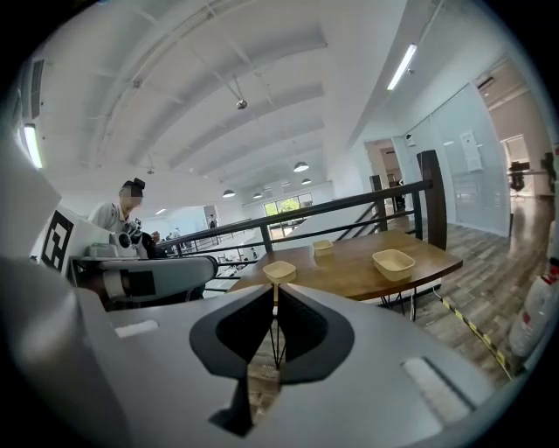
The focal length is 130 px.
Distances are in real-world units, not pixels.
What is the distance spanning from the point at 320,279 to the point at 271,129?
170.47 inches

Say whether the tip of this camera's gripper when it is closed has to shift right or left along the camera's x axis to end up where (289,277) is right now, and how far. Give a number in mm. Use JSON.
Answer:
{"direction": "right", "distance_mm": 62}

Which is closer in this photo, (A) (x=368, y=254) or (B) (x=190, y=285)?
(B) (x=190, y=285)

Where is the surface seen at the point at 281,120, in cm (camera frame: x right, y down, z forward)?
(13.6, -285.7, 327.9)

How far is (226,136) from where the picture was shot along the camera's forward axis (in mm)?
3487

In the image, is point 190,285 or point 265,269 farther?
point 265,269

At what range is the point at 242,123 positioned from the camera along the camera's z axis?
3164 millimetres

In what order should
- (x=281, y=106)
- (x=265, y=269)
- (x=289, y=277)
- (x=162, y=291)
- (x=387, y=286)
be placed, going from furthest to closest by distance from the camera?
(x=281, y=106) > (x=265, y=269) > (x=289, y=277) > (x=387, y=286) > (x=162, y=291)

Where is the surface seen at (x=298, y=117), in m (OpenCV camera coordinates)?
(0.618, -2.950, 3.245)

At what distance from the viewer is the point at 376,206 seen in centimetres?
215.2

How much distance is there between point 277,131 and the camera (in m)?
3.735

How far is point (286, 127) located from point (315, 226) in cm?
321.2

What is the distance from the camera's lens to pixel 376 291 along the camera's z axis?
33.1cm

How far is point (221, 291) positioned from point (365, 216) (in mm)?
2695

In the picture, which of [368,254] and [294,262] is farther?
[294,262]

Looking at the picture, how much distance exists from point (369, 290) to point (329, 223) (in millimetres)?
2225

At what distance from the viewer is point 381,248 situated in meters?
0.589

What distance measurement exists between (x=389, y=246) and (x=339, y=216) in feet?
6.375

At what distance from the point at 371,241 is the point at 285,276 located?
1.915ft

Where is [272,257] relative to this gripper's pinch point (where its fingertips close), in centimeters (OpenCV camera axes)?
(-2.8, 21.7, 80.6)

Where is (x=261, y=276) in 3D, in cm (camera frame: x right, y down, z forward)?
(-8.0, 29.9, 65.3)

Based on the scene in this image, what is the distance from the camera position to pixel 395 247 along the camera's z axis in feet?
1.768

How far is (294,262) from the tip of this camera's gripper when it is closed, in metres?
0.670

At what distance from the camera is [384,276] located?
37.8cm

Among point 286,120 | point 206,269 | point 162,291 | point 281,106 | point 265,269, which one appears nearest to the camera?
point 162,291

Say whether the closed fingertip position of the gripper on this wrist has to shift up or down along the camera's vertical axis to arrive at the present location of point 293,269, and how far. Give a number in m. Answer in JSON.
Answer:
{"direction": "down", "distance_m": 0.176}

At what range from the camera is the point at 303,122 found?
3452mm
